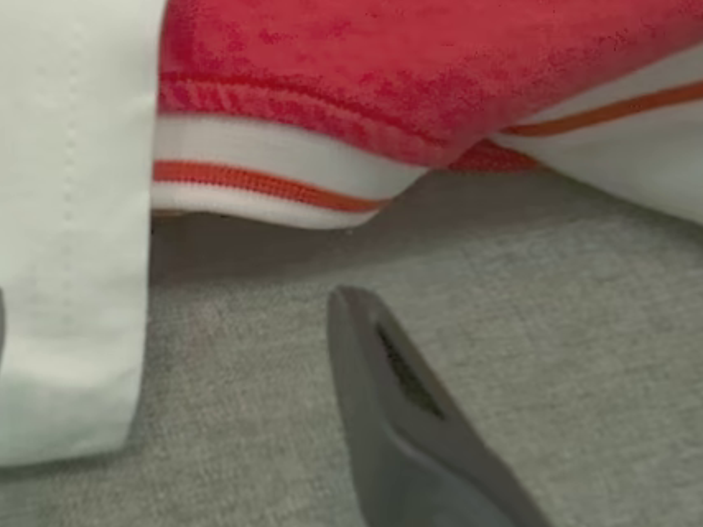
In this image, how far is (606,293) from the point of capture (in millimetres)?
169

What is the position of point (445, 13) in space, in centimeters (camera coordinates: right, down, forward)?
(1.3, -3.6, 12.4)

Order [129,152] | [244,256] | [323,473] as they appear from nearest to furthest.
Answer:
[129,152] < [323,473] < [244,256]

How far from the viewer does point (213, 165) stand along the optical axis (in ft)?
0.410

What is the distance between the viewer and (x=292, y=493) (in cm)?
12.8

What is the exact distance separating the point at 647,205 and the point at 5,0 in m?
0.133

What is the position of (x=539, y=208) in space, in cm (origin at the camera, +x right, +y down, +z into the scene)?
(3.7, -1.1, 18.0)

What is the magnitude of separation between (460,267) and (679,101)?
46mm

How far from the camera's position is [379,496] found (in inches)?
3.50

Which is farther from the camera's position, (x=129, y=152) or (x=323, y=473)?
(x=323, y=473)

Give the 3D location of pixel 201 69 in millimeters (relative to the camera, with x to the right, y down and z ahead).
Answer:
(-22, -29, 121)

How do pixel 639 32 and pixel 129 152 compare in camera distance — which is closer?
pixel 129 152

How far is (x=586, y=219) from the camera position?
0.181 metres

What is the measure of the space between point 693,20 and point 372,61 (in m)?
0.049

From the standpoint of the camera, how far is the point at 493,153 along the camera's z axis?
0.180 metres

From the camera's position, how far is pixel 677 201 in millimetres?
176

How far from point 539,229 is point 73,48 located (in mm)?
105

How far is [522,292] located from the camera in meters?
0.165

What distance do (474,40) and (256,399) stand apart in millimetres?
65

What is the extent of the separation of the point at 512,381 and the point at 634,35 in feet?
0.193

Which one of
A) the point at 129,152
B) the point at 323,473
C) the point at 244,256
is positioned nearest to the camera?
the point at 129,152

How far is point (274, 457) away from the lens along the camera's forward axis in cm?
13.1

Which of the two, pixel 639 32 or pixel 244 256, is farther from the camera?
pixel 244 256
